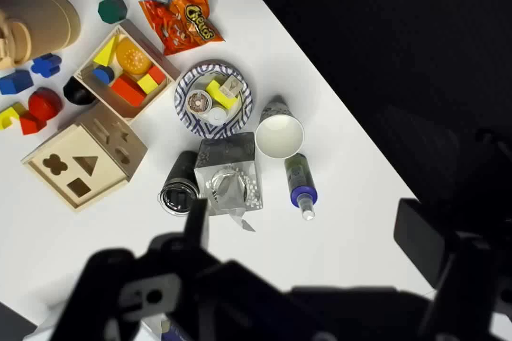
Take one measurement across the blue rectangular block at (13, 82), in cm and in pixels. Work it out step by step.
Real size ≈ 6.5 cm
Opposite edges: (0, 89), (30, 75)
Size in pixels = √((30 - 0)² + (89 - 75)²) = 33 px
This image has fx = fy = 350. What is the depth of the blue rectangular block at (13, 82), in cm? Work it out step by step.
Depth = focal length · real size / size in pixels = 350 · 6.5 / 33 = 68.9 cm
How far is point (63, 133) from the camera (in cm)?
60.5
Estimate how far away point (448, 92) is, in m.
1.483
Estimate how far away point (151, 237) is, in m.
0.896
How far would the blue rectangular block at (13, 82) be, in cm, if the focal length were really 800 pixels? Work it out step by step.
Depth = focal length · real size / size in pixels = 800 · 6.5 / 33 = 157.6 cm
